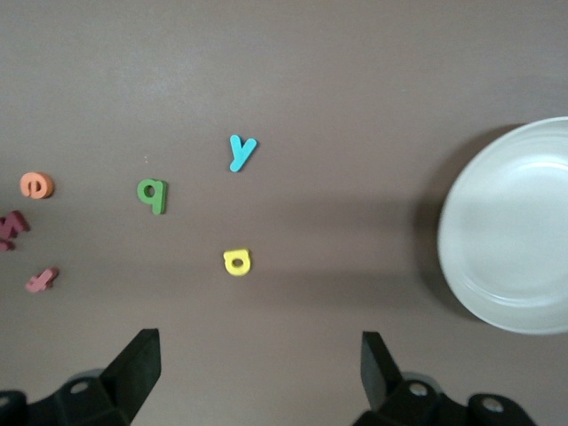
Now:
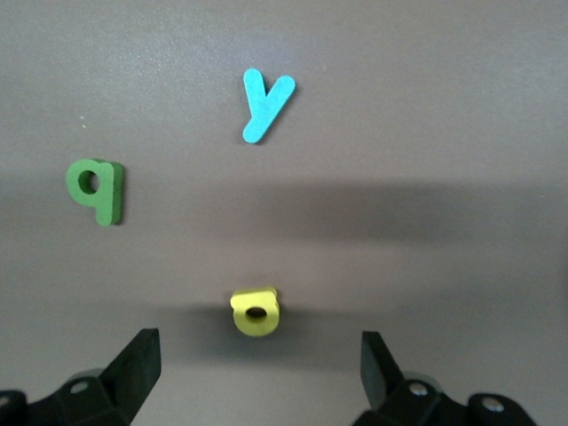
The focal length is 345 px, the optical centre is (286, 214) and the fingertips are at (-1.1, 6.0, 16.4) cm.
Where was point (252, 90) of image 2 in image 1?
[234, 145]
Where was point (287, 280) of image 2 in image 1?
[254, 245]
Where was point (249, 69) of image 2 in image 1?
[233, 135]
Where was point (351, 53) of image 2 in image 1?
[286, 127]
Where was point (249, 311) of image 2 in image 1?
[234, 261]
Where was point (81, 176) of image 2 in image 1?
[145, 188]
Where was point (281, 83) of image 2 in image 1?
[249, 142]
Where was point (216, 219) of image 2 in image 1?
[215, 211]
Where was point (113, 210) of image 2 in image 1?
[161, 206]
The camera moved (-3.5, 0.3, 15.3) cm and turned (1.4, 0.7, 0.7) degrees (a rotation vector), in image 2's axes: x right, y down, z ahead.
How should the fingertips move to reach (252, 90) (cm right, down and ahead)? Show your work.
In image 1: (234, 145)
Lens distortion: small
With the camera's turn undone = (234, 145) rotated by (-1.4, -0.7, -0.7) degrees = (229, 154)
Disparity in y = 154 - 90 = 64 px
Pixels from centre = 154 - 214 = -60 px
Depth = (focal length * move down - pixels from centre * move ahead) / disparity = (345 * 0.3 - (-60) * 15.3) / 64 = (103.5 - (-918)) / 64 = 1021.5 / 64 = 16.0 cm
Right of the camera = (x - centre x) * depth / focal length = (252 - 286) * 16.0 / 345 = -1.6 cm
Down from the camera = (y - centre y) * depth / focal length = (90 - 214) * 16.0 / 345 = -5.8 cm
From the fingertips = (right, down, depth) - fingertips = (-1.6, -5.8, 16.0) - (-1.1, 6.0, 16.4) = (-0.5, -11.8, -0.4) cm
Between the fingers? no
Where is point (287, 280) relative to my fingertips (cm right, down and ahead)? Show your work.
In image 1: (254, 245)
Lens distortion: small
With the camera's turn undone = (254, 245) rotated by (-1.4, -0.7, -0.7) degrees = (250, 254)
Disparity in x = 250 - 287 = -37 px
Pixels from centre = 250 - 286 = -36 px
Depth = (focal length * move right - pixels from centre * move ahead) / disparity = (345 * (-3.5) - (-36) * 15.3) / (-37) = (-1207.5 - (-550.8)) / (-37) = -656.7 / (-37) = 17.7 cm
Right of the camera = (x - centre x) * depth / focal length = (287 - 286) * 17.7 / 345 = 0.1 cm
Down from the camera = (y - centre y) * depth / focal length = (280 - 214) * 17.7 / 345 = 3.4 cm
From the fingertips = (right, down, depth) - fingertips = (0.1, 3.4, 17.7) - (-1.1, 6.0, 16.4) = (1.2, -2.6, 1.3) cm
Between the fingers? no
